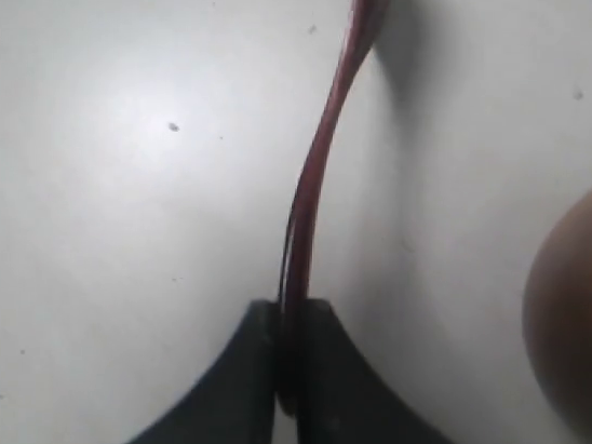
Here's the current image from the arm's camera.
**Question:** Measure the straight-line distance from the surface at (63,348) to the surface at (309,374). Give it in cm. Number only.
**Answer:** 14.1

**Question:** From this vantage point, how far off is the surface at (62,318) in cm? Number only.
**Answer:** 20.2

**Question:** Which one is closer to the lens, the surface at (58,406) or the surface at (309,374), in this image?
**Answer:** surface at (309,374)

